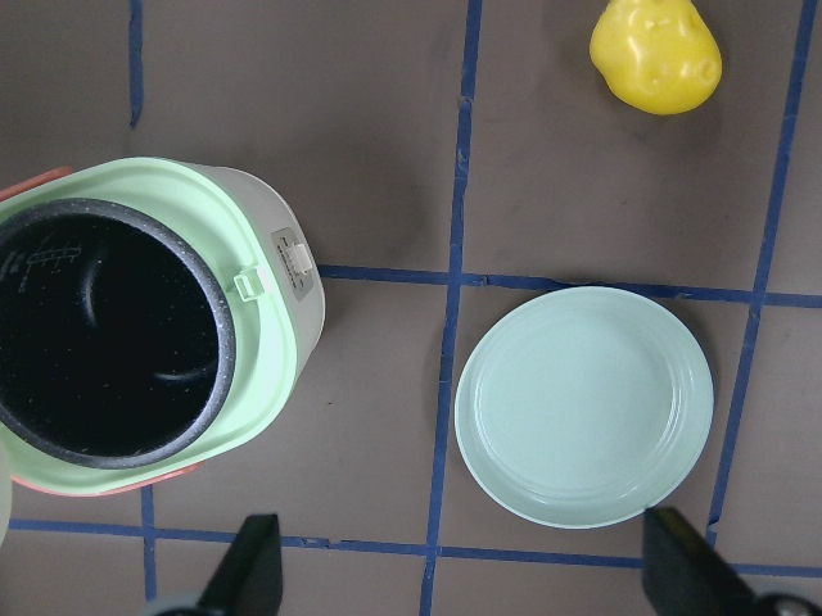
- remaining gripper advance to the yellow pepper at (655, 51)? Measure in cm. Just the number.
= 24.9
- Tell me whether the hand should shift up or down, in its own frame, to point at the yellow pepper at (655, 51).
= up
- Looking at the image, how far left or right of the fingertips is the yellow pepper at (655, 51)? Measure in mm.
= right by 146
